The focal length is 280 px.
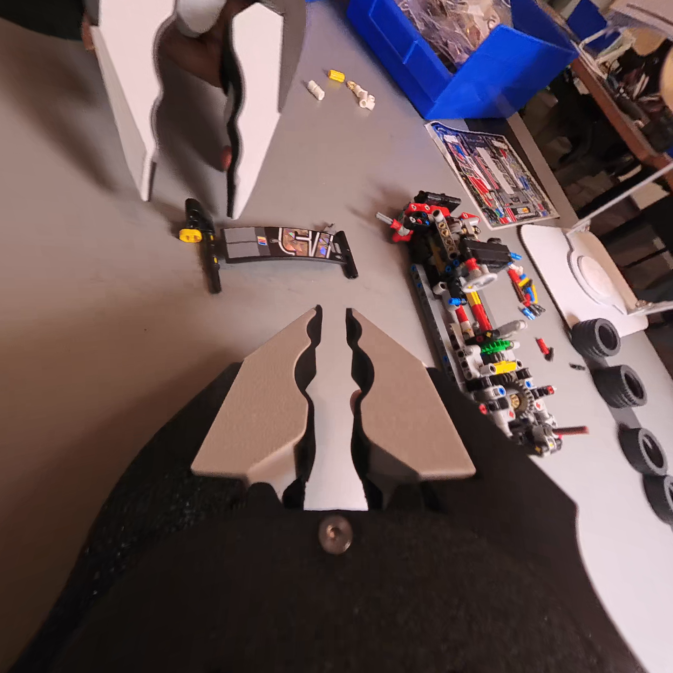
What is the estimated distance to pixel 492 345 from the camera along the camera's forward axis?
0.209 meters

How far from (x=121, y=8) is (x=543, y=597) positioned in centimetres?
22.4

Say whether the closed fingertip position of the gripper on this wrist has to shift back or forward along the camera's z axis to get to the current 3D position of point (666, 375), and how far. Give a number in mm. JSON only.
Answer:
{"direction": "forward", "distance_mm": 224}

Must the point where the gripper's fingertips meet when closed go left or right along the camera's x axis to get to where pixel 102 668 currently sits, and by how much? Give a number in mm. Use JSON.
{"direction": "left", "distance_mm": 30}

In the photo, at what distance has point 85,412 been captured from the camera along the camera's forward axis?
0.406 feet

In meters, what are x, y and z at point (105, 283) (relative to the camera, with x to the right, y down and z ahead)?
(-0.119, -0.027, 0.145)

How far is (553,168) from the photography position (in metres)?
1.617

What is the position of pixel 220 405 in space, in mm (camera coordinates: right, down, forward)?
(-33, 19, 79)

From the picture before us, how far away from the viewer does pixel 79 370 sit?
0.420 ft

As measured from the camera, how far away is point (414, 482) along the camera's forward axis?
0.208 feet

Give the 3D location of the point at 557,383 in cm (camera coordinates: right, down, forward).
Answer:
(21.2, 4.6, 27.2)

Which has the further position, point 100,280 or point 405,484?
point 100,280

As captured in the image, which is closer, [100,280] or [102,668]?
[102,668]

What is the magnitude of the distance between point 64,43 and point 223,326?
0.221 m

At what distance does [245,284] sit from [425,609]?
16.9 centimetres

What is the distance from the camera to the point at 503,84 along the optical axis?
37.7 centimetres

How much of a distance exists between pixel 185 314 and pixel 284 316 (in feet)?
0.181

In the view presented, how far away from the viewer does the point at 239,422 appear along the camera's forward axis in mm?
75

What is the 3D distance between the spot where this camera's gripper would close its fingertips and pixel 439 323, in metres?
0.105

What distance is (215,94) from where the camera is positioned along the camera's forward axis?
0.743 ft

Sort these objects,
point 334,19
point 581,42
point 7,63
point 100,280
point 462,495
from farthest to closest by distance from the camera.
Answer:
point 581,42 > point 334,19 > point 7,63 > point 100,280 > point 462,495

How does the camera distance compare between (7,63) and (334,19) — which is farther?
(334,19)

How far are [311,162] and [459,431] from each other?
0.250 meters

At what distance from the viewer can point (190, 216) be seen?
0.168 m

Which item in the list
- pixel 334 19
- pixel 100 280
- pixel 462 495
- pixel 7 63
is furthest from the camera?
pixel 334 19

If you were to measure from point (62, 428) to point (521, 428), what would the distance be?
261 millimetres

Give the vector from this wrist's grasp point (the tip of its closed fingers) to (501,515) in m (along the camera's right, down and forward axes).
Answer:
(0.033, 0.050, -0.097)
